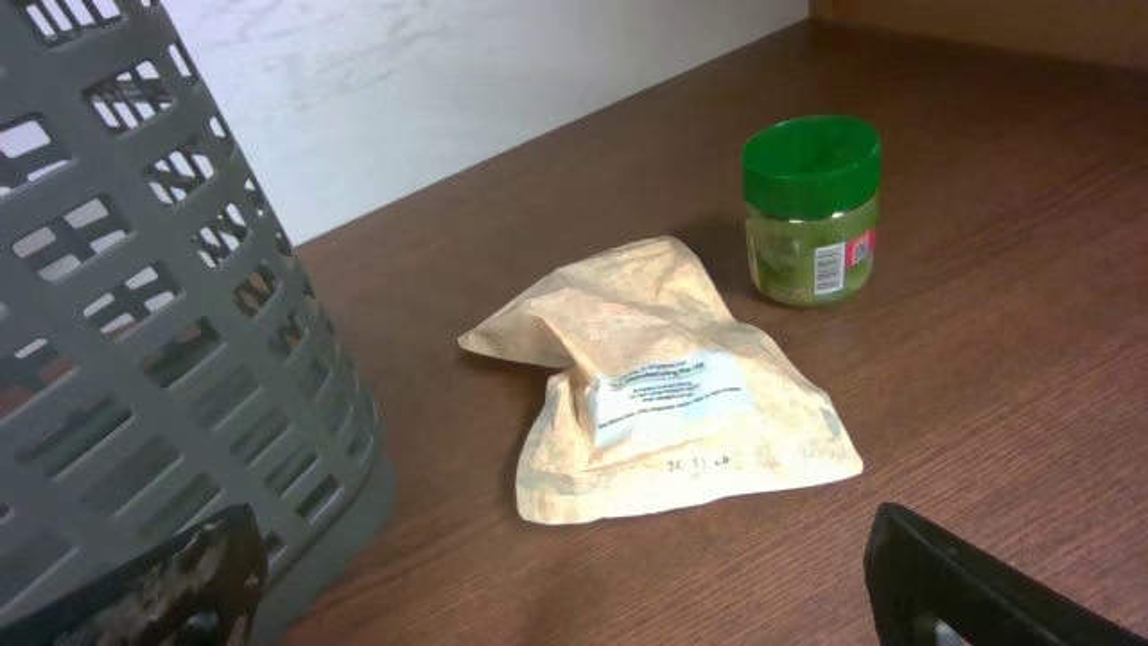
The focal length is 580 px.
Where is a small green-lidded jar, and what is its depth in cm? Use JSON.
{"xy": [811, 158], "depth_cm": 29.9}
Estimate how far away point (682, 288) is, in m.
0.339
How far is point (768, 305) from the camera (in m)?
0.339
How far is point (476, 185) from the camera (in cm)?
57.8
